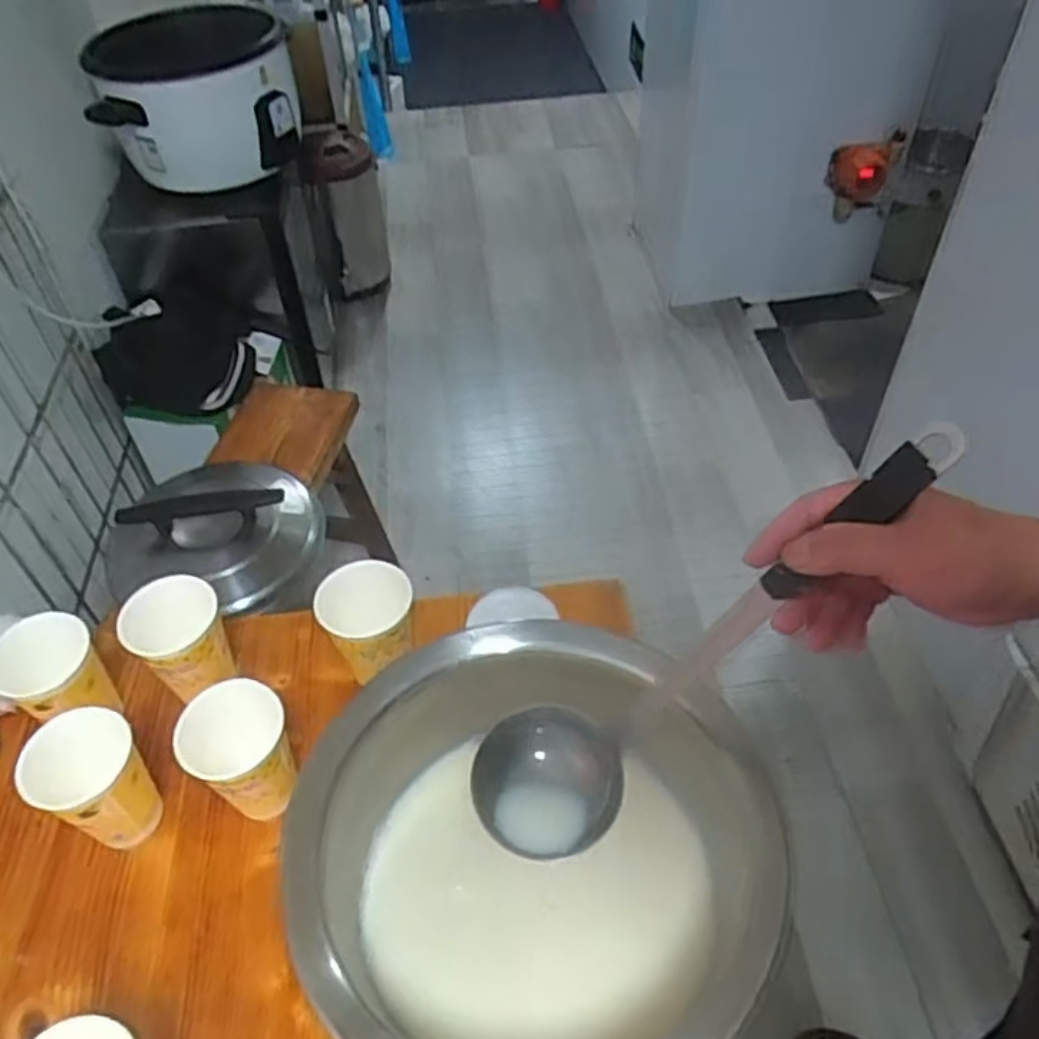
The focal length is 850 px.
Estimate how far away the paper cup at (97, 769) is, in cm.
63.9
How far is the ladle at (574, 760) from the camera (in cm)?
48.2
